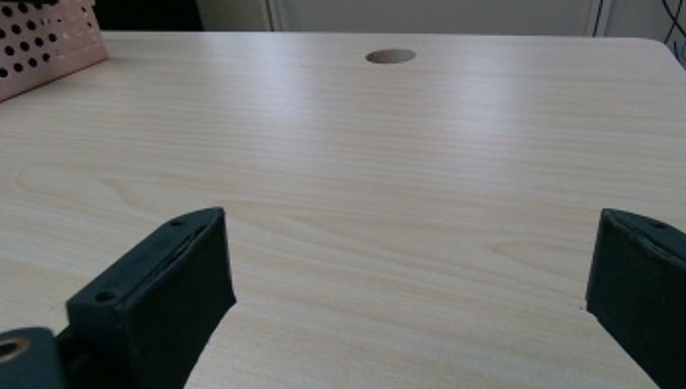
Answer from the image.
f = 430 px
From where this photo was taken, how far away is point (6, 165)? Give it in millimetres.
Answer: 313 millimetres
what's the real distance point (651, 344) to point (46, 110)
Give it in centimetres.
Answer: 46.7 centimetres
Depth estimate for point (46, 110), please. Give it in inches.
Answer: 15.7 inches
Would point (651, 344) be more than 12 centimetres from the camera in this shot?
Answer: No
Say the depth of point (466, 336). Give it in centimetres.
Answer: 16.0 centimetres
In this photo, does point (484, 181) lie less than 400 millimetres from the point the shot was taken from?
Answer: Yes
